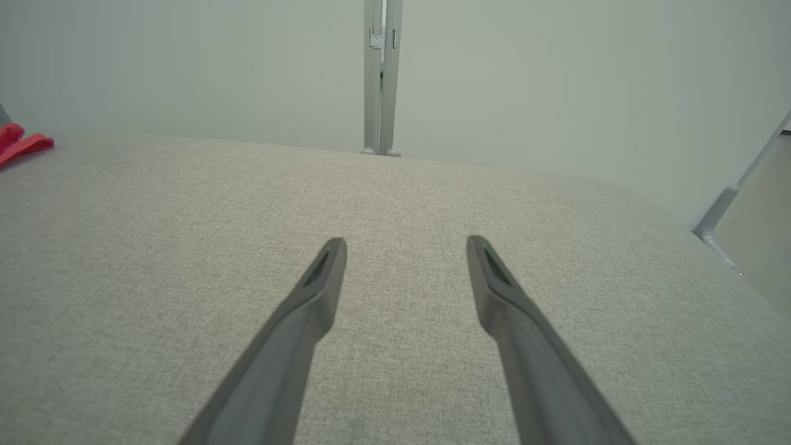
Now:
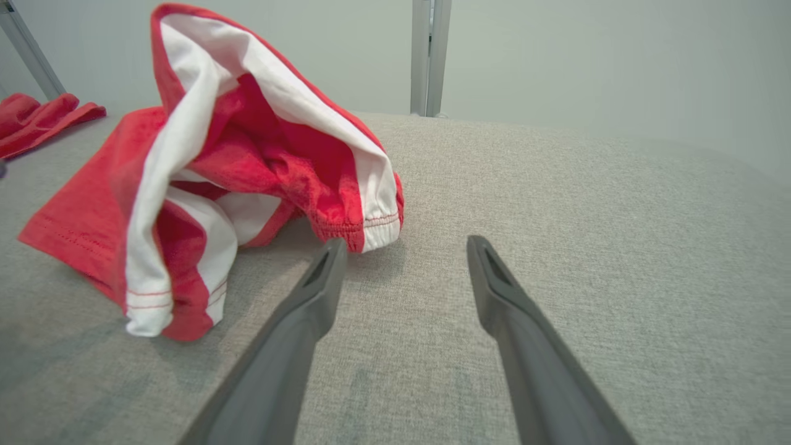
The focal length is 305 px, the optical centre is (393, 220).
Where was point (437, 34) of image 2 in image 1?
[388, 72]
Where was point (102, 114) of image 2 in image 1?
[50, 145]
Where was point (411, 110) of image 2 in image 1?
[365, 145]
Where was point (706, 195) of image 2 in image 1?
[600, 226]
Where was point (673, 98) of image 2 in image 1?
[593, 138]
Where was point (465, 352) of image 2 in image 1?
[381, 366]
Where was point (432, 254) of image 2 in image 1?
[360, 282]
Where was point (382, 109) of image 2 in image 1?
[337, 142]
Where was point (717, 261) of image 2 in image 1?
[601, 282]
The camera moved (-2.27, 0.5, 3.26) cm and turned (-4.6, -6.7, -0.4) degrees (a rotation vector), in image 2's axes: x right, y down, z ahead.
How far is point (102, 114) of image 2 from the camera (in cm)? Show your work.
Same point in image 1: (50, 145)
Lens distortion: too large to triangulate
Depth by eye ≈ 37.8 cm
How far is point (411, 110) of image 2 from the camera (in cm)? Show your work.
Same point in image 1: (365, 145)
Lens distortion: small
Corrected for the turn = (365, 145) rotated by (4.6, 6.7, 0.4) degrees = (401, 119)
Disparity in x = 401 - 411 = -10 px
Pixels from centre = 401 - 393 = 8 px
Depth = (focal length × move right - pixels from centre × move ahead) / disparity = (305 × (-2.27) - 8 × 3.26) / (-10) = (-692.35 - 26.08) / (-10) = -718.43 / (-10) = 71.8 cm
